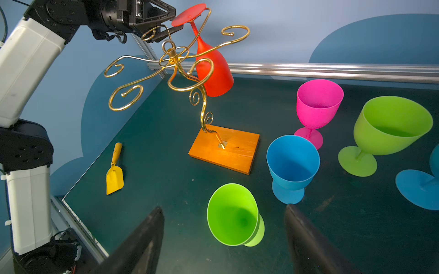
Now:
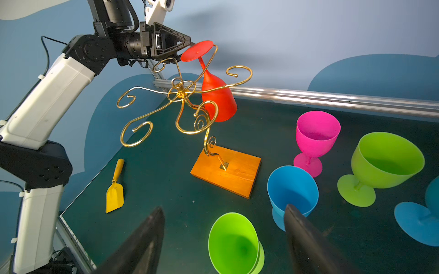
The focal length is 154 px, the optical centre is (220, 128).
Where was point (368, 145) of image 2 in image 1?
[373, 110]
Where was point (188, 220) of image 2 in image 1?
[189, 198]
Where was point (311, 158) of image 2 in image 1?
[312, 132]
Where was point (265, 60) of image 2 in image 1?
[263, 32]
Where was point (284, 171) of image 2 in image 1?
[284, 140]
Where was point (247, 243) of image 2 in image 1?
[248, 215]
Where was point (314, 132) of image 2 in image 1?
[315, 101]
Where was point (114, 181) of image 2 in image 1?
[113, 164]
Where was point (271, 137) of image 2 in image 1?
[270, 114]
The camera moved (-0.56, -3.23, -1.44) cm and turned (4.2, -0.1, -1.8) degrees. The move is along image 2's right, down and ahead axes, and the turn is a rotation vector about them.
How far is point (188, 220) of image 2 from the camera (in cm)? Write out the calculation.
Same point in image 1: (189, 198)
Lens distortion: small, but non-square pixels can throw off triangulation
Estimated depth ≈ 45.9 cm
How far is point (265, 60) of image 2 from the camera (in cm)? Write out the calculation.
Same point in image 1: (263, 32)
Lens distortion: small, but non-square pixels can throw off triangulation
Estimated depth ≈ 55.6 cm
